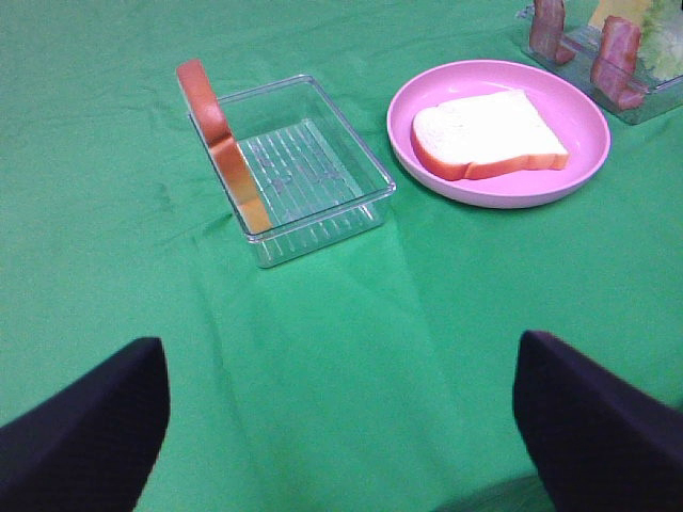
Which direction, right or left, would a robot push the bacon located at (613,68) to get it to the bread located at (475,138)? left
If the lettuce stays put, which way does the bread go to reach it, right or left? right
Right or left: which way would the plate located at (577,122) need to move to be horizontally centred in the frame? left
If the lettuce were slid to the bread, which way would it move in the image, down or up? down
